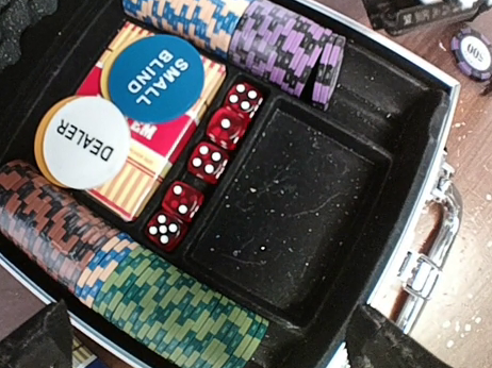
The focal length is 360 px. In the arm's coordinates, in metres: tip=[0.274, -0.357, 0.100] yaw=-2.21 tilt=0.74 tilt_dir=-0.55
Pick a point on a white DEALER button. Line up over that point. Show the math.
White DEALER button: at (81, 141)
Spot straight below the gripper: (218, 305)
Error right in the picture ≈ -0.067 m
Error up in the picture ≈ 0.073 m
Picture right, in the arm's axes = (cos(yaw), sin(yaw)) = (cos(-2.21), sin(-2.21)) = (-0.597, -0.803)
Picture up, in the arm's axes = (-sin(yaw), cos(yaw)) = (0.803, -0.597)
Move = error right * picture right + error up * picture up = -0.067 * (-0.597, -0.803) + 0.073 * (0.803, -0.597) = (0.099, 0.010) m
Goal = tip + move = (0.274, -0.357) + (0.099, 0.010) = (0.373, -0.347) m
Length of the move = sqrt(0.099^2 + 0.010^2) = 0.100 m
Lined up to begin with (within 0.02 m)? 0.100 >= 0.02, so no
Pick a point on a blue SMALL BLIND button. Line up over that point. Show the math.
Blue SMALL BLIND button: at (153, 80)
Spot straight below the gripper: (218, 305)
Error right in the picture ≈ -0.032 m
Error up in the picture ≈ 0.105 m
Picture right, in the arm's axes = (cos(yaw), sin(yaw)) = (cos(-2.21), sin(-2.21)) = (-0.597, -0.803)
Picture up, in the arm's axes = (-sin(yaw), cos(yaw)) = (0.803, -0.597)
Move = error right * picture right + error up * picture up = -0.032 * (-0.597, -0.803) + 0.105 * (0.803, -0.597) = (0.103, -0.037) m
Goal = tip + move = (0.274, -0.357) + (0.103, -0.037) = (0.377, -0.394) m
Length of the move = sqrt(0.103^2 + (-0.037)^2) = 0.109 m
Lined up to begin with (within 0.02 m)? 0.109 >= 0.02, so no
